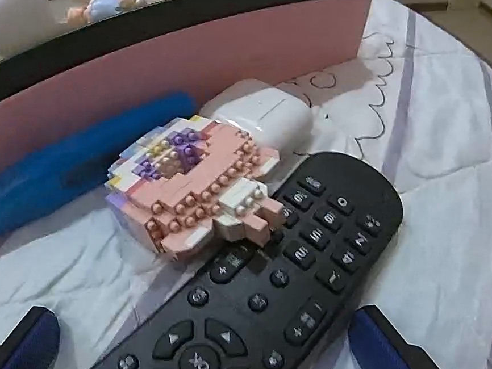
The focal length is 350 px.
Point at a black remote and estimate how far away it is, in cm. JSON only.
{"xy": [227, 346], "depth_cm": 9.2}
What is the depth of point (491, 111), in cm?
16.5
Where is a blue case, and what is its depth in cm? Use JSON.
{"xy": [73, 164], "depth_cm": 12.3}
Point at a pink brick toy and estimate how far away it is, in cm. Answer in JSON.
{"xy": [191, 187], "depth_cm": 10.4}
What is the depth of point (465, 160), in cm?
14.1
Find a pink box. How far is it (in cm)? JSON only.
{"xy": [95, 108], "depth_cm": 12.6}
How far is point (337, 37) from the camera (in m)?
0.169
